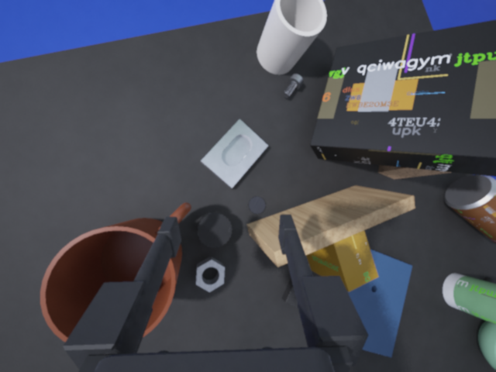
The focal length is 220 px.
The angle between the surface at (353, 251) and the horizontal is 0 degrees.
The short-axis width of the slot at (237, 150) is 26 mm.
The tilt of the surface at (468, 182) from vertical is 0 degrees.
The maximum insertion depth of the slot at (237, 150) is 9 mm.
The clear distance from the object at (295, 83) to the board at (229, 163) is 73 mm.
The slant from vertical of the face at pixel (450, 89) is 44 degrees.
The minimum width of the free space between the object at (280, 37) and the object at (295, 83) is 9 mm.
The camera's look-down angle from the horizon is 75 degrees.
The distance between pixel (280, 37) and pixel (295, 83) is 67 mm.
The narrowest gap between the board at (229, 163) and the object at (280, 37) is 88 mm.
